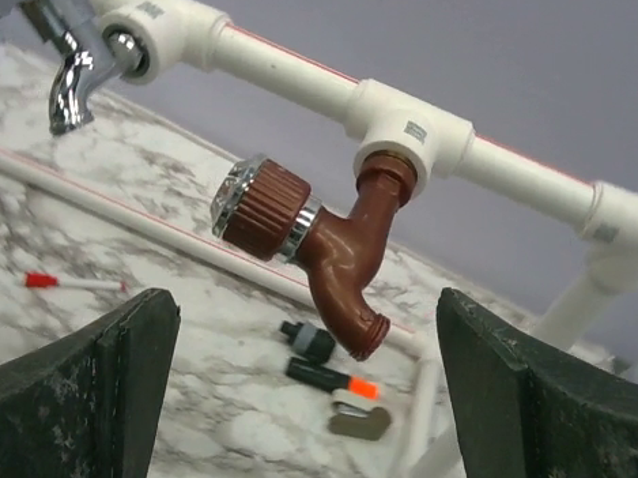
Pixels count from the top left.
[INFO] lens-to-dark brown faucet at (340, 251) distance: 20.7 cm
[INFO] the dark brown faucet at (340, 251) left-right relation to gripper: right
